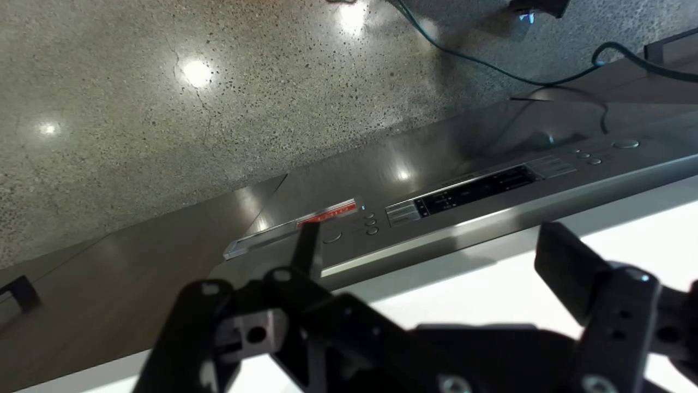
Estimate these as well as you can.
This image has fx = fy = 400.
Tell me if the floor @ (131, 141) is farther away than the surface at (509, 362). yes
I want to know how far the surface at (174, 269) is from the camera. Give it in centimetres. 55.7 centimetres
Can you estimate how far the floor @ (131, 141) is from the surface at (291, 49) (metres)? 0.513 metres
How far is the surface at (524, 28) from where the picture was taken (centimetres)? 106.2 centimetres
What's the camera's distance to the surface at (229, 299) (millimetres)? 105 millimetres
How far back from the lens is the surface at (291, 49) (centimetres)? 106.1 centimetres
